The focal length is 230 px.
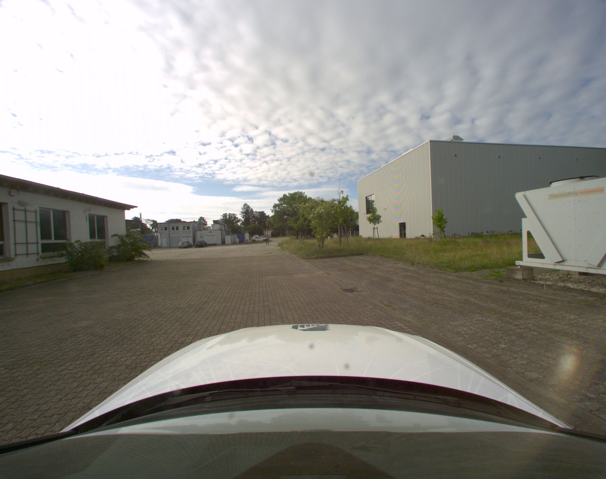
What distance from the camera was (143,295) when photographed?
6746mm

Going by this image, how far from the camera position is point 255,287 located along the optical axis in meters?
7.43

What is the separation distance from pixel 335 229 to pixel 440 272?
13.6 meters

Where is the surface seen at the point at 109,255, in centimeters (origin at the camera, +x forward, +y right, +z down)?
(1467, -1277, 107)

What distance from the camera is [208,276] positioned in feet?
32.1

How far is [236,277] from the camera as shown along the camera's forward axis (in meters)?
9.31

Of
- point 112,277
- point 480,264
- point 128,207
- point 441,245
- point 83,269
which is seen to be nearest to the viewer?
point 480,264

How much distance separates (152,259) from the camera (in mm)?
19746

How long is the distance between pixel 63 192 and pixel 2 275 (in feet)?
14.0

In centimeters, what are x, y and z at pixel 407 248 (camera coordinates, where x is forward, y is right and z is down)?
(1493, 660, 69)

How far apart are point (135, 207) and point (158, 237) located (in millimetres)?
41111

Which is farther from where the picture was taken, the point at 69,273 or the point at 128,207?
the point at 128,207

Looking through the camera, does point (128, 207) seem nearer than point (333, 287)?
No

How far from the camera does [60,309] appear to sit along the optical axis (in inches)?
220

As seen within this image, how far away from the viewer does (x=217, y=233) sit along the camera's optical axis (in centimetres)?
5542

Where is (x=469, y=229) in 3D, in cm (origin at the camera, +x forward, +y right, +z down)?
(3428, 2455, -131)

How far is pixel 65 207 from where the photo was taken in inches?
465

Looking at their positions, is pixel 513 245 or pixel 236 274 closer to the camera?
pixel 236 274

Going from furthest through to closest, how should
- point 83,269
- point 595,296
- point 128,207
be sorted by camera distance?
point 128,207 → point 83,269 → point 595,296

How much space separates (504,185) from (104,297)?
47.8 meters

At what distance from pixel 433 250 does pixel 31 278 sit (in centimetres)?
2017

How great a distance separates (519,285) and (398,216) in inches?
1472

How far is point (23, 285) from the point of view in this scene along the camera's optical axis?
27.1 feet
